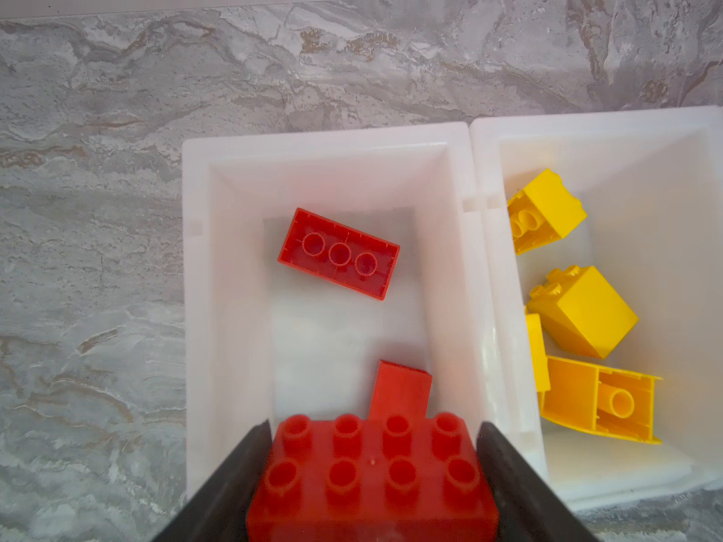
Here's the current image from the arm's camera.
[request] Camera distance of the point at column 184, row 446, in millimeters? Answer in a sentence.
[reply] The point at column 184, row 446 is at a depth of 187 millimeters.
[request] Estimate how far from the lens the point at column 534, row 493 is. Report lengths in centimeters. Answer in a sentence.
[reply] The distance between the lens and the point at column 534, row 493 is 6.4 centimeters.
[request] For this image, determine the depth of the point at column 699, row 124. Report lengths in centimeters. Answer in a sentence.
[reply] Measured from the camera, the point at column 699, row 124 is 13.1 centimeters away.
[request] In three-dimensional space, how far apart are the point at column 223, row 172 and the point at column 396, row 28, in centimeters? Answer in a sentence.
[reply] The actual distance between the point at column 223, row 172 and the point at column 396, row 28 is close to 18.0 centimeters.
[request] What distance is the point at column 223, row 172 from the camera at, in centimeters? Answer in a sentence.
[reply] Relative to the camera, the point at column 223, row 172 sits at a depth of 13.0 centimeters.
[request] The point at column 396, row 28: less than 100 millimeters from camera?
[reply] No
